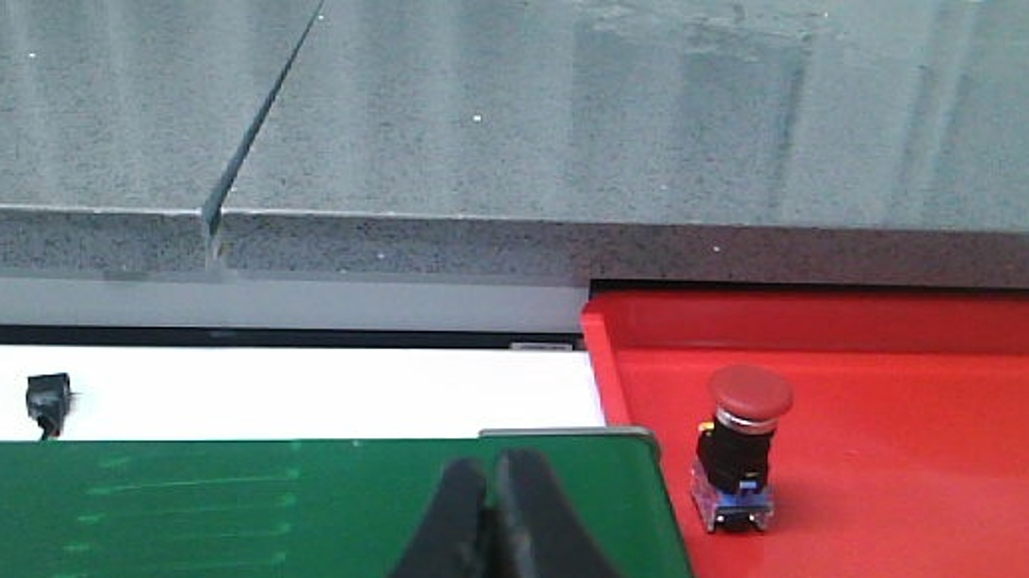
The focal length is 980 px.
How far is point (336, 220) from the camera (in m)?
0.560
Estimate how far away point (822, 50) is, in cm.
90.9
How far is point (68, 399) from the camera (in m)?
0.544
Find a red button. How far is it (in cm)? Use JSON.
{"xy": [746, 391], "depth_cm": 45.4}
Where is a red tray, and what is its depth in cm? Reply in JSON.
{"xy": [952, 451], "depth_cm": 53.9}
